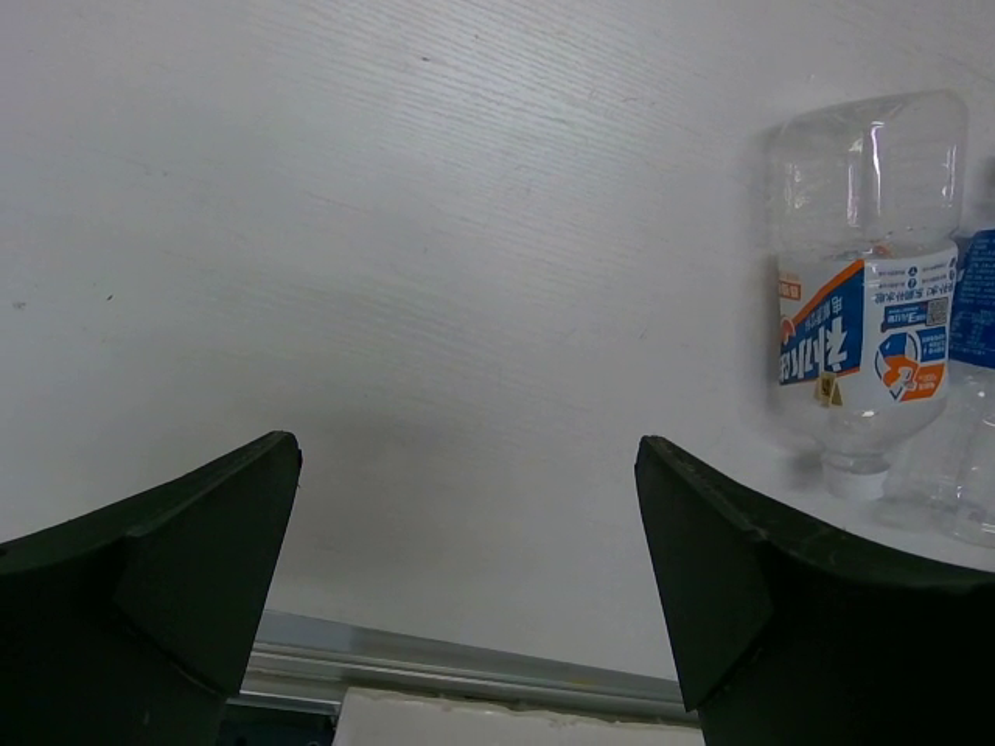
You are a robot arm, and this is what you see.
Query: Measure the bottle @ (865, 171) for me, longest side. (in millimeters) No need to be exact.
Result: 192 millimetres
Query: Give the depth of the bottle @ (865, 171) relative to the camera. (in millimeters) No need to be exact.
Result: 284 millimetres
